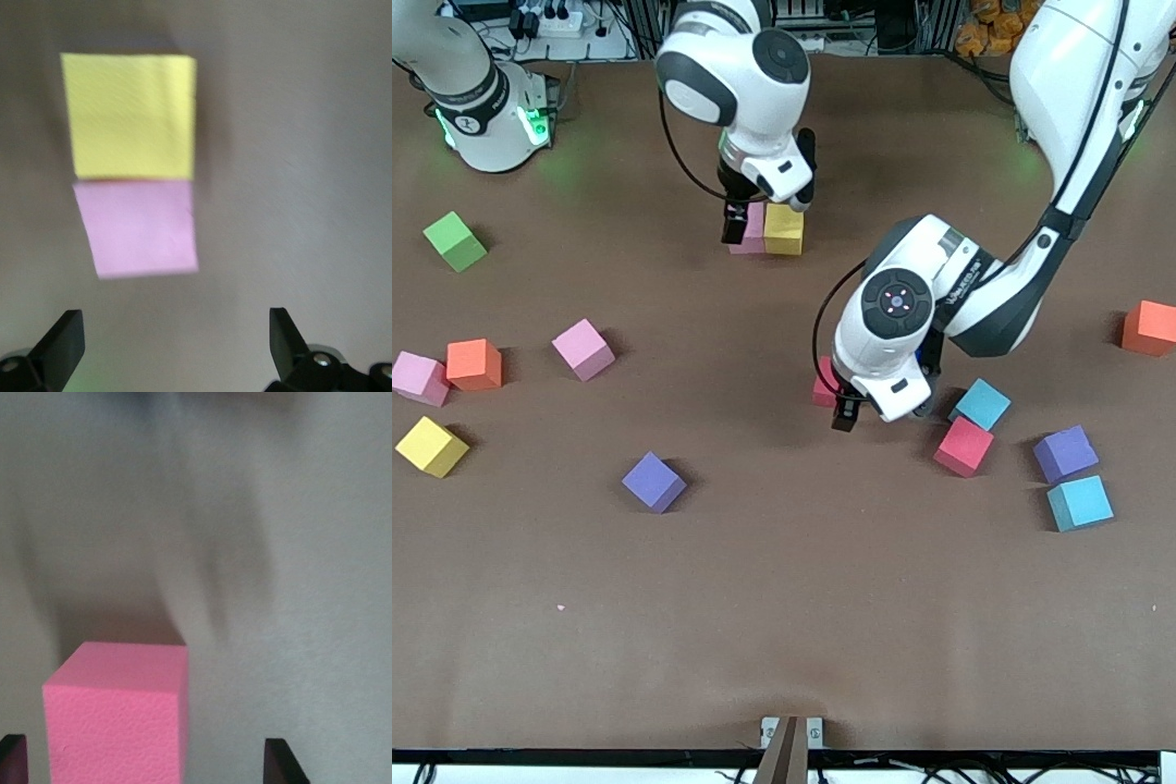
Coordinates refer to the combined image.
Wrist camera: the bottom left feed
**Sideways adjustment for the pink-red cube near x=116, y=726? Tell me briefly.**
Close to 1.3 centimetres to the left.

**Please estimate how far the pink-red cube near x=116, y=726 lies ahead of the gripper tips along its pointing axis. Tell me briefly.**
It's 0.8 centimetres.

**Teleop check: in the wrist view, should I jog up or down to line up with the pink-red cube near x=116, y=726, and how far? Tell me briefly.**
Just 1.1 centimetres up.

